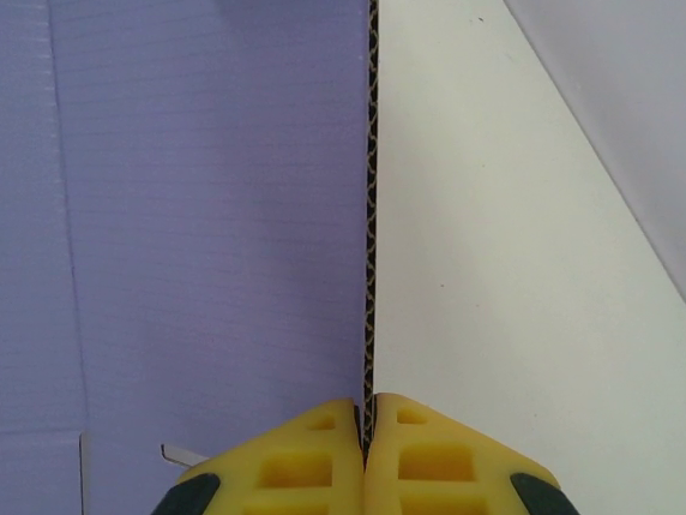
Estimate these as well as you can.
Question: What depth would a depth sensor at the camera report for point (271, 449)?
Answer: Roughly 2.9 inches

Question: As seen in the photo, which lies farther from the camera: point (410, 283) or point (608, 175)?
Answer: Point (608, 175)

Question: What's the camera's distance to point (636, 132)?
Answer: Roughly 15.1 inches

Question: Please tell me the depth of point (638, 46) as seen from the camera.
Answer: Roughly 14.3 inches

